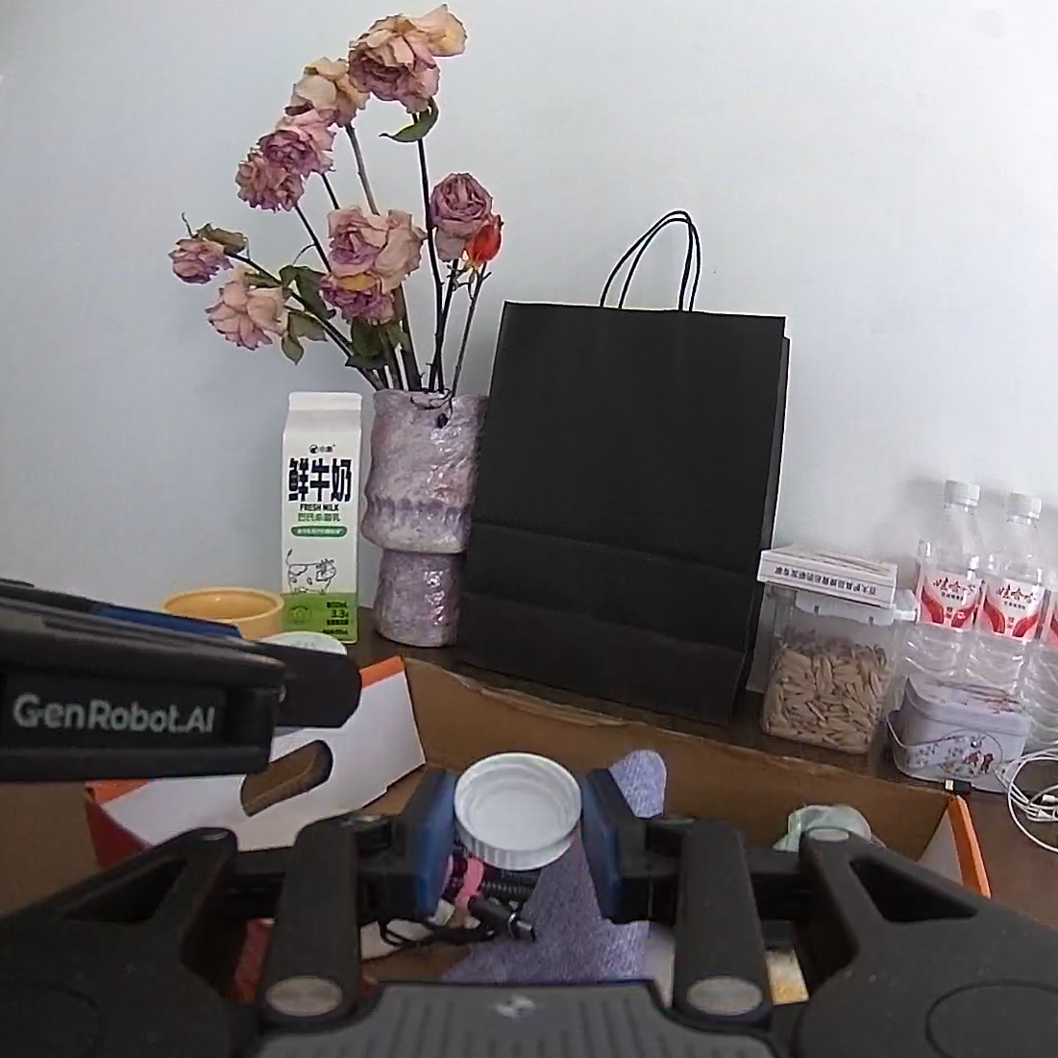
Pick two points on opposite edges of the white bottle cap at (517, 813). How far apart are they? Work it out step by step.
Physical size ≈ 2.6 cm
Opposite edges: (517, 752), (517, 873)
Size in the image = 873 - 752 = 121 px
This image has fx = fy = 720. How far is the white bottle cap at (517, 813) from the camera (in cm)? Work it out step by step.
Distance = focal length × physical size / size in the image = 720 × 2.6 / 121 = 15.5 cm
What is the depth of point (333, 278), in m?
0.53
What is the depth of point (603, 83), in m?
0.58
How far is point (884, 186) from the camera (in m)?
0.50
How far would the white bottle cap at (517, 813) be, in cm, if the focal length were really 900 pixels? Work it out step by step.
Distance = focal length × physical size / size in the image = 900 × 2.6 / 121 = 19.3 cm
